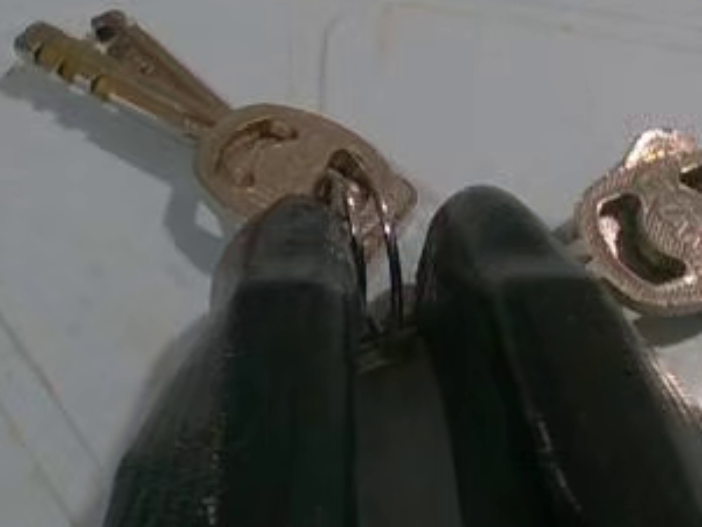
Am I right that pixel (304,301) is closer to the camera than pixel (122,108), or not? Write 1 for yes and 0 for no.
1
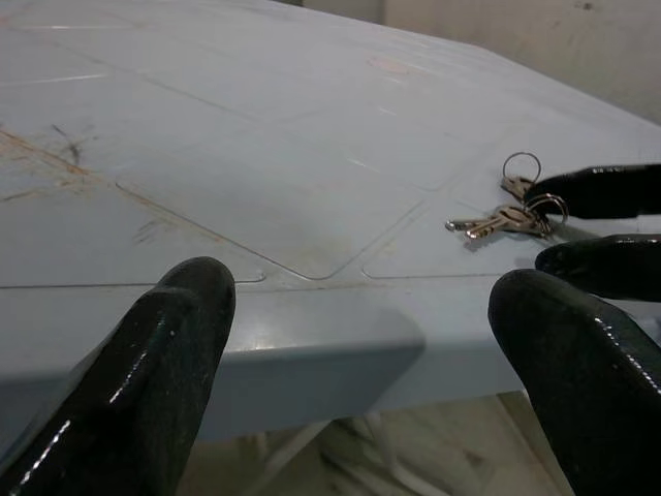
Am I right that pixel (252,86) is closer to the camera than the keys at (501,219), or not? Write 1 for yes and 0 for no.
0
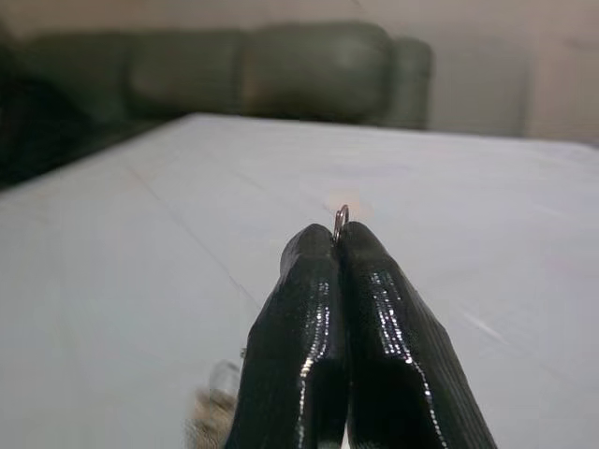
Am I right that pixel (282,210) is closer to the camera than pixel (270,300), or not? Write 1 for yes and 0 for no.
0
